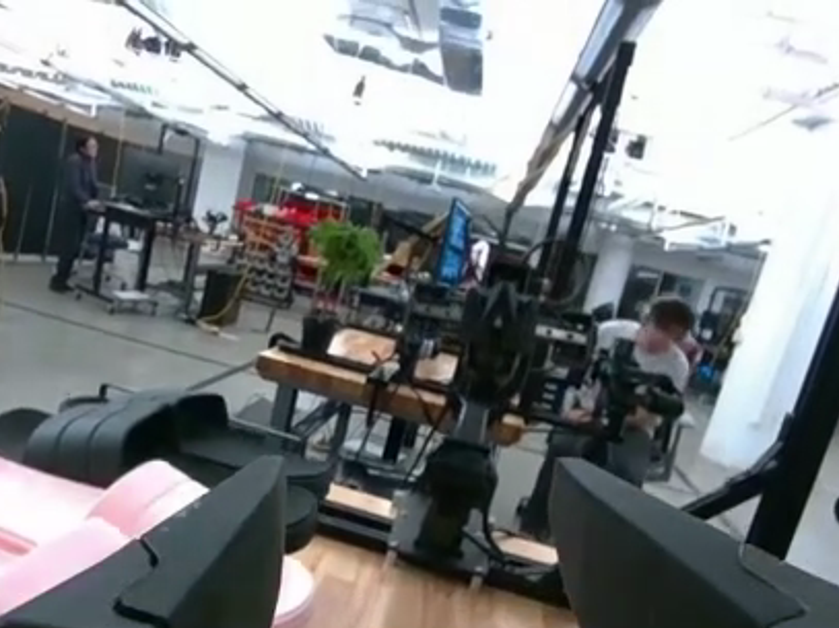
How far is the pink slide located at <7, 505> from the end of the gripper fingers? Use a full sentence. Distance from the claw tips to the pink slide located at <7, 505> is estimated at 35.8 cm.
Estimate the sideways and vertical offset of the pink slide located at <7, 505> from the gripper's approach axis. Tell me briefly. It's 22.3 cm to the left and 14.7 cm down.
